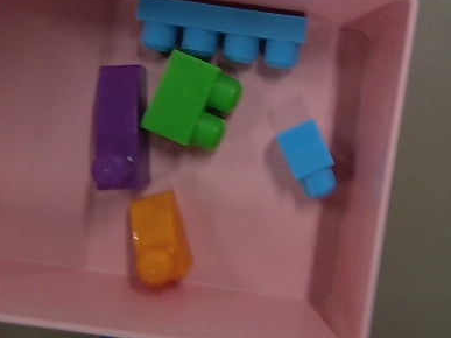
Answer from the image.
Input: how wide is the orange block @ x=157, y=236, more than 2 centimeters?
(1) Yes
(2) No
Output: 1
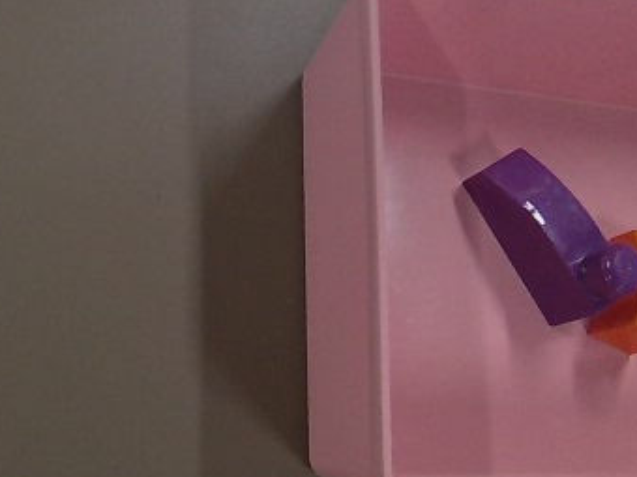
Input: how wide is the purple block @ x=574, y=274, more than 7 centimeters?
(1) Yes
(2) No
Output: 2
